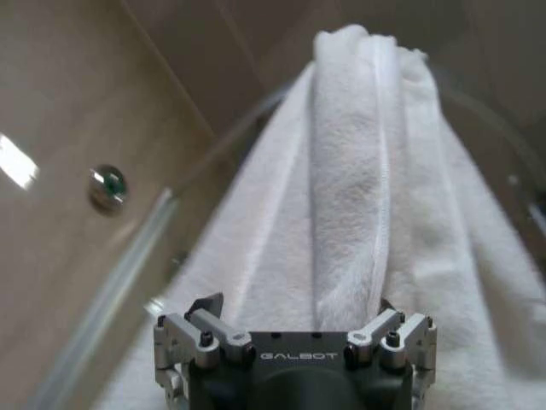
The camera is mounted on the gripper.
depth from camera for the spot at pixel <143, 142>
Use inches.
34.1 in
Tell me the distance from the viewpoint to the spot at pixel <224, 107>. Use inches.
41.6 in
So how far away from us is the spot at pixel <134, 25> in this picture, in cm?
95.6 cm
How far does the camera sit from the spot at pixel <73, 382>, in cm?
52.0 cm
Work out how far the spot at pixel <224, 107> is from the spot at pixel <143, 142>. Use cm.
32.1 cm
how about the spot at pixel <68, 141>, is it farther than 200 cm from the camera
Nope
